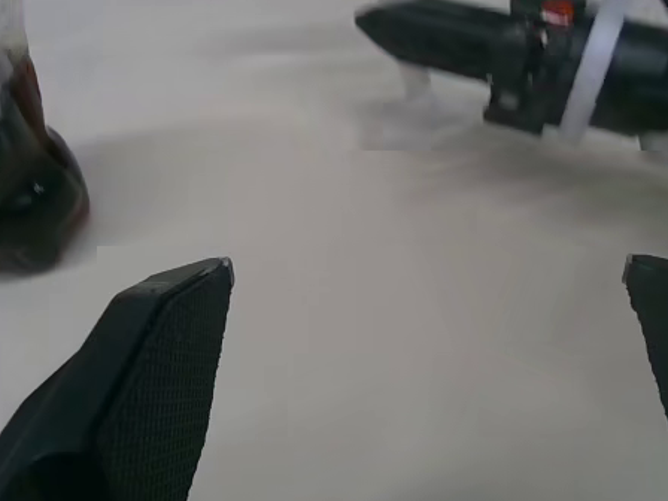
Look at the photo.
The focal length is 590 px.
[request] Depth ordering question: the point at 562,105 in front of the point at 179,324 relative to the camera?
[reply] No
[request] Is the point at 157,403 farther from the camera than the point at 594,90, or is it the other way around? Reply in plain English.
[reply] Between the point at 594,90 and the point at 157,403, the one that lies farther from the camera is the point at 594,90.
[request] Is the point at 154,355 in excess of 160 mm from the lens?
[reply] No
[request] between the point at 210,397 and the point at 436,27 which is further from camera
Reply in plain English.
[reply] Between the point at 210,397 and the point at 436,27, the one lying at greater depth is the point at 436,27.
